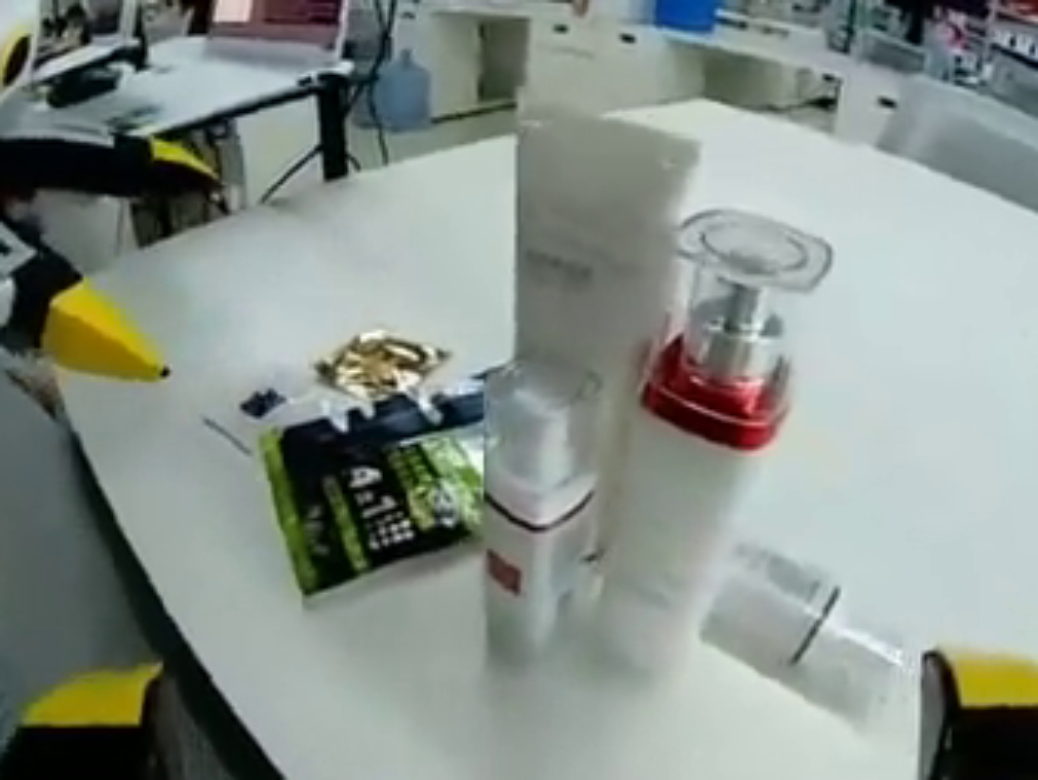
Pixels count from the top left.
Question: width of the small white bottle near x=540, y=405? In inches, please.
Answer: 1.2 inches

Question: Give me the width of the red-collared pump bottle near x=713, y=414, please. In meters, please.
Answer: 0.037 meters

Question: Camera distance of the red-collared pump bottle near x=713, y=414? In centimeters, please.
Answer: 15.7 centimeters

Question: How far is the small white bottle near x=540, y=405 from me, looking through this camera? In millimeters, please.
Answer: 168 millimeters

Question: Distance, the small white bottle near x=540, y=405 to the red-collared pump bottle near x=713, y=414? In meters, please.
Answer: 0.044 meters

